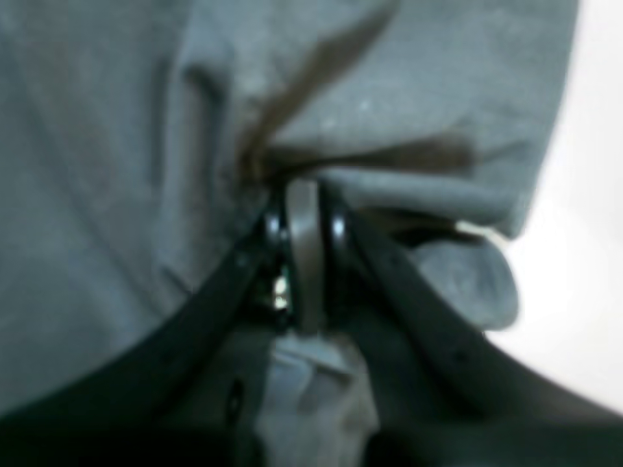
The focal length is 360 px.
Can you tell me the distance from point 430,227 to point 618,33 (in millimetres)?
108

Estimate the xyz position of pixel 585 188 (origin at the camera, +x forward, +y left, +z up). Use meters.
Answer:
(0.144, -0.113, 0.019)

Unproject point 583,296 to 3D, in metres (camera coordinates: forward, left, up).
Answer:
(0.155, -0.121, -0.028)

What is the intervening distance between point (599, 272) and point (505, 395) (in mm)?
145

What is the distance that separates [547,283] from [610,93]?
0.08 meters

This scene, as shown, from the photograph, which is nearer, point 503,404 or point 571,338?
point 503,404

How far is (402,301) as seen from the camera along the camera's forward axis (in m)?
0.07

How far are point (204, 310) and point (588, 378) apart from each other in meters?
0.19

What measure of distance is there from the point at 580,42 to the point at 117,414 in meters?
0.18

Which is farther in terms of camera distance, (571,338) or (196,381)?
(571,338)

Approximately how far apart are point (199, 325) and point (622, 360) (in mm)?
205

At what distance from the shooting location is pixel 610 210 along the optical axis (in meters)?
0.15

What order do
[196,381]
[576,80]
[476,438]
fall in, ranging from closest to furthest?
[476,438] < [196,381] < [576,80]

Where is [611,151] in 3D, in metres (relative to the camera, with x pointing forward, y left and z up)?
(0.143, -0.124, 0.034)

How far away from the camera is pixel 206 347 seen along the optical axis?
61 mm

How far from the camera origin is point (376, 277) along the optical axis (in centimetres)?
7.8

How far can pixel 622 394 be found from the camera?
0.566 ft

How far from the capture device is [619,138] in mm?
143

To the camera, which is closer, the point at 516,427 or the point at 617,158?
the point at 516,427

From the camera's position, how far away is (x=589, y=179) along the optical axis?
0.14 m

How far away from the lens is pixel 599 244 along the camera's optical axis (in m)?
0.15

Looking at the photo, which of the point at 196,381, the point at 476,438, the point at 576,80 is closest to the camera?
the point at 476,438

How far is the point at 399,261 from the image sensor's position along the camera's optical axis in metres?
0.08
